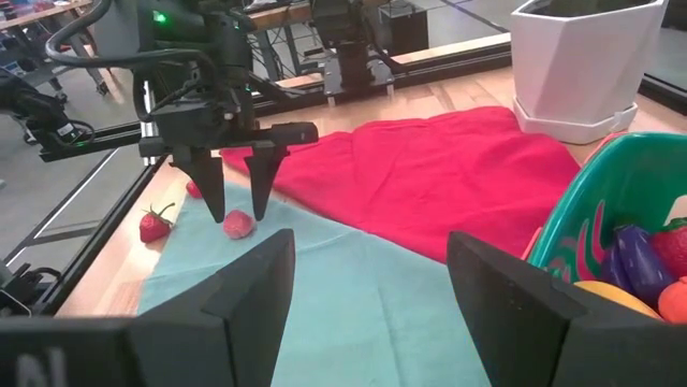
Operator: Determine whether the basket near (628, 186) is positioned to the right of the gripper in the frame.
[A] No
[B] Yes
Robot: B
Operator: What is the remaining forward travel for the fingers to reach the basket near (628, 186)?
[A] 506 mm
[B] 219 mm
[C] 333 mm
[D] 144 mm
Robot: D
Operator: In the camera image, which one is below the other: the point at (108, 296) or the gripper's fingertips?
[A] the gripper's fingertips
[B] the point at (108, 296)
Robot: B
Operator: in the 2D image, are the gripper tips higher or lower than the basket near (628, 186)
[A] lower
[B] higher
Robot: A
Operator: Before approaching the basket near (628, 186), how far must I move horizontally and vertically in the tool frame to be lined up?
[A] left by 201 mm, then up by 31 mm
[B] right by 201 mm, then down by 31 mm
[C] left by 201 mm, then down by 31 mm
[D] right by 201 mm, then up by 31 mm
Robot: B
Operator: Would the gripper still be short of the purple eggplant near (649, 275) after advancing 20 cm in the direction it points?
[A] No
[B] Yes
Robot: A
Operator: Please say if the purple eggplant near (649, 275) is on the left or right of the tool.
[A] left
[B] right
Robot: B
